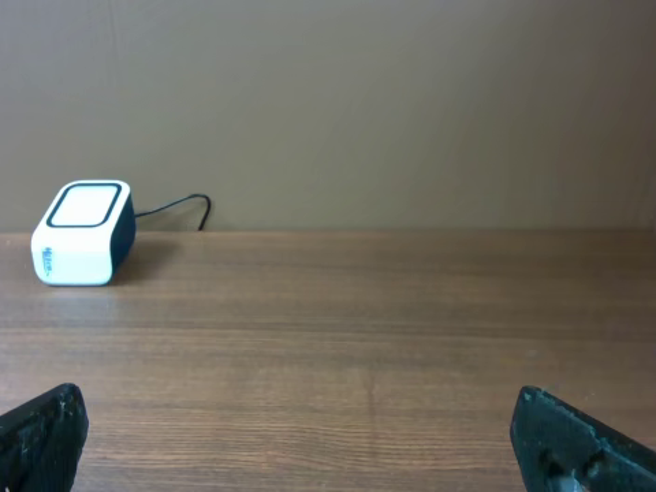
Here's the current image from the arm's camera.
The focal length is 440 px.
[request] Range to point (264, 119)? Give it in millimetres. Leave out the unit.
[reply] 581
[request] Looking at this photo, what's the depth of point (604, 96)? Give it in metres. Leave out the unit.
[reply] 0.595
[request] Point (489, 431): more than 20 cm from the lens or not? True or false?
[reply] true
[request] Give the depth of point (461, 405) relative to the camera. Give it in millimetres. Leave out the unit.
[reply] 350
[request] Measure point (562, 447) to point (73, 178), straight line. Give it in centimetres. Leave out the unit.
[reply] 66.8
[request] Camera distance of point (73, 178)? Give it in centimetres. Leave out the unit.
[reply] 59.9
